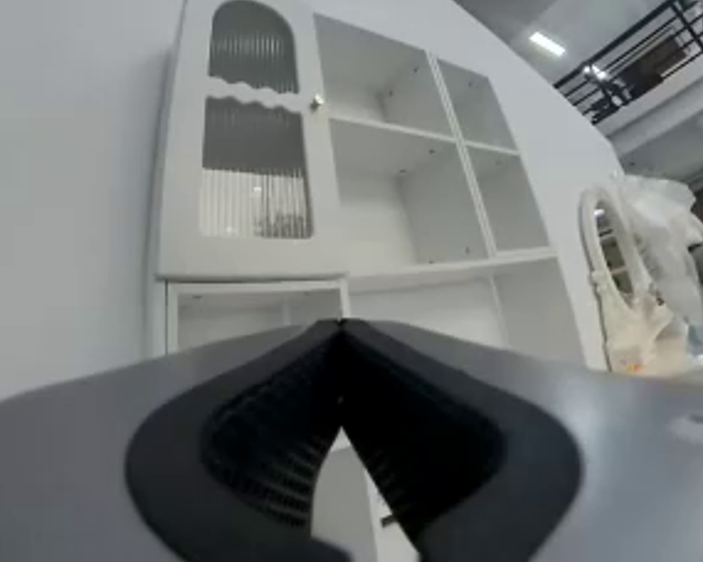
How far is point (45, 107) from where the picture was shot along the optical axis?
594mm

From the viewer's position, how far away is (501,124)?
1.05m

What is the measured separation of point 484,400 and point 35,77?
3.205 feet

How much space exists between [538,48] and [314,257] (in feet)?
20.85

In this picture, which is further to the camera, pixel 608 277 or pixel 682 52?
pixel 682 52

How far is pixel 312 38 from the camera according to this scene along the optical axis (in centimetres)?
68.2

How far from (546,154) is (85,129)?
74.88 inches

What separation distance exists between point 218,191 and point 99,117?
0.42 meters

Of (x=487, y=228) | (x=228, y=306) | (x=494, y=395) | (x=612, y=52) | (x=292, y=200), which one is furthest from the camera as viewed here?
(x=612, y=52)

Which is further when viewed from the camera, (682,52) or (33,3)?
(682,52)

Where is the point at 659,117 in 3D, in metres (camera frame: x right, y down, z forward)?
(3.729, -1.634, 3.411)

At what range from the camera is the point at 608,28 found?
406.0 centimetres

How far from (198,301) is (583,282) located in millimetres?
1564

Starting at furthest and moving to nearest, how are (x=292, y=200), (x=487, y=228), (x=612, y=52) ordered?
(x=612, y=52)
(x=487, y=228)
(x=292, y=200)

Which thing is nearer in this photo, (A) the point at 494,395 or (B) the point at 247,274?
(A) the point at 494,395

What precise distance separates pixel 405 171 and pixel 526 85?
143.0 cm

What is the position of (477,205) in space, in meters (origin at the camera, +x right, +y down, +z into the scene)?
(0.302, -0.168, 0.860)

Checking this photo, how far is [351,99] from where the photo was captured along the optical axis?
1.04m

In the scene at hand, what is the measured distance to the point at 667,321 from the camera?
5.280 ft

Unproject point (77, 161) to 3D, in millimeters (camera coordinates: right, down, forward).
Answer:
(-560, -204, 630)

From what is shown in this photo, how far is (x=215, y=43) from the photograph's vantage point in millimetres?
559

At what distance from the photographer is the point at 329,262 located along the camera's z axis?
1.983 ft

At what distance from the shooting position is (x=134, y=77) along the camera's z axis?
705 mm
